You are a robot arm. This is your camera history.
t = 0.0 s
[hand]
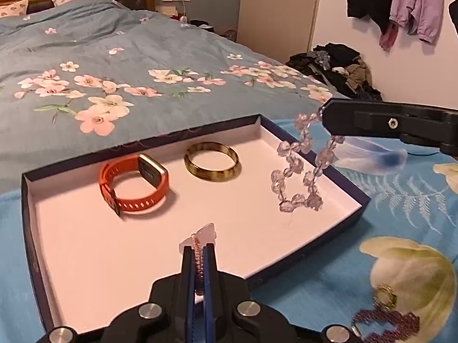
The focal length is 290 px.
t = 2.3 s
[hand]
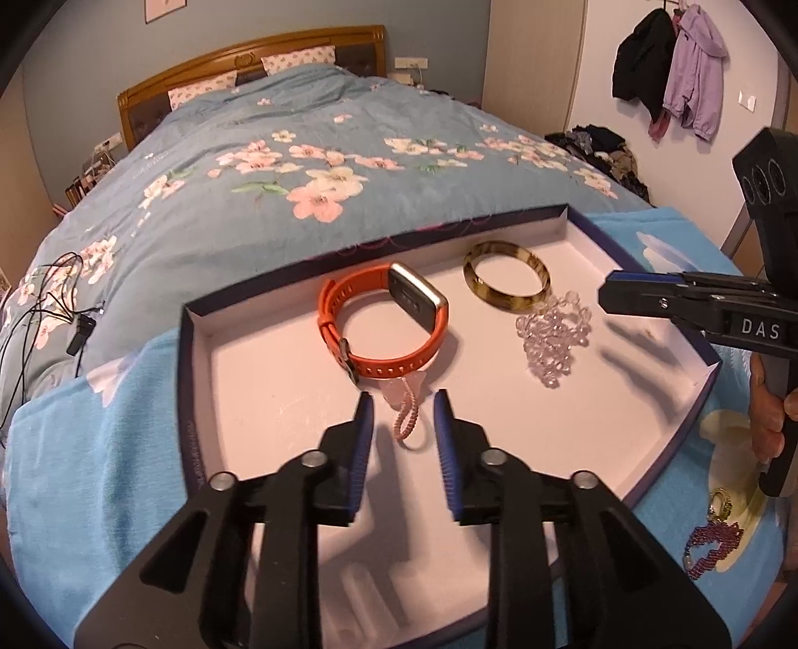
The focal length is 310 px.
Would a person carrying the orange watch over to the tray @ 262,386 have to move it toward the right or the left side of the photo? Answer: left
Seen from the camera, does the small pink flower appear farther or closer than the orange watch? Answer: farther
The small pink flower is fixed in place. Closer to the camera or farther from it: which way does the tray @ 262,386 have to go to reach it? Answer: farther
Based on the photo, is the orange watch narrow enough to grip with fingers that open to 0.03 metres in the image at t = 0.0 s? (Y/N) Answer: N
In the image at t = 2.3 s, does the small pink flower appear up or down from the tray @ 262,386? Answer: up
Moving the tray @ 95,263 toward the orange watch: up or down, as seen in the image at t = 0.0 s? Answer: up
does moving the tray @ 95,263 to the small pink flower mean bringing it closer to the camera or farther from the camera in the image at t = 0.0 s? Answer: farther
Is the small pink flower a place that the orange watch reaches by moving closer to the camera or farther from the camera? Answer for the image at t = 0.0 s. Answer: farther
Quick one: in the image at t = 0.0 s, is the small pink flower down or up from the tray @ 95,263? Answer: up
